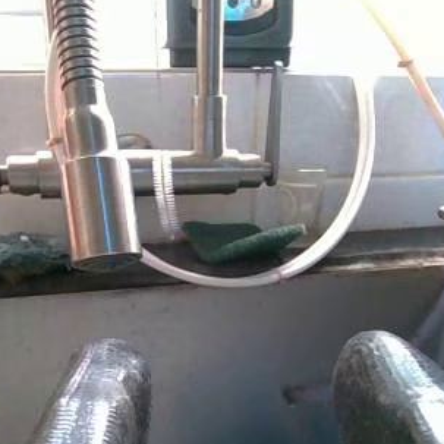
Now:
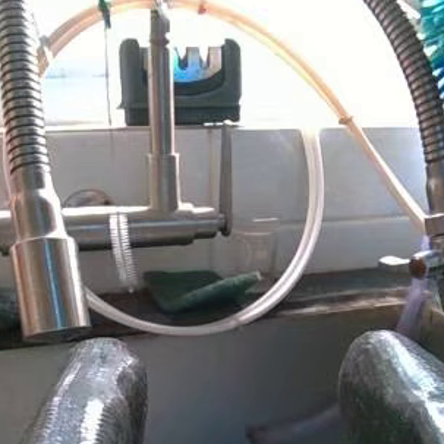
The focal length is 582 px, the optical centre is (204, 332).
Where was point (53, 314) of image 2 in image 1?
[104, 237]
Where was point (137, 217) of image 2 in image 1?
[180, 162]
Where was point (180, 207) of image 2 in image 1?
[225, 153]
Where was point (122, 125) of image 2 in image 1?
[166, 66]
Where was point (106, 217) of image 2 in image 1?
[149, 161]
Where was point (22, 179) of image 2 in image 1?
[74, 94]
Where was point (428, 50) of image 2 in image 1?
out of view
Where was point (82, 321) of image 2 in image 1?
[134, 247]
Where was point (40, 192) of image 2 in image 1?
[92, 108]
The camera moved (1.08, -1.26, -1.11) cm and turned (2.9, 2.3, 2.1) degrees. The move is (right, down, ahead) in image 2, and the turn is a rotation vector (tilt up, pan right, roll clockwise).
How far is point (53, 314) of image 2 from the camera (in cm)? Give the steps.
In image 1: (104, 237)
Lens distortion: small
With the camera's turn undone = (104, 237) rotated by (-2.9, -2.3, -2.1) degrees = (78, 271)
Shift in y = 271 - 314 = -43 px
Pixels from centre = 271 - 332 = -61 px
Depth = (focal length · move down - pixels from centre · move ahead) / shift = (582 · (-1.26) - (-61) · (-1.11)) / (-43) = (-733.32 - 67.71) / (-43) = -801.03 / (-43) = 18.6 cm
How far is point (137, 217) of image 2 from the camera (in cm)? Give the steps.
In image 1: (180, 162)
Lens distortion: small
With the camera's turn undone = (180, 162) rotated by (-2.9, -2.3, -2.1) degrees = (151, 195)
Shift in y = 195 - 217 = -22 px
Pixels from centre = 195 - 332 = -137 px
Depth = (focal length · move down - pixels from centre · move ahead) / shift = (582 · (-1.26) - (-137) · (-1.11)) / (-22) = (-733.32 - 152.07) / (-22) = -885.39 / (-22) = 40.2 cm
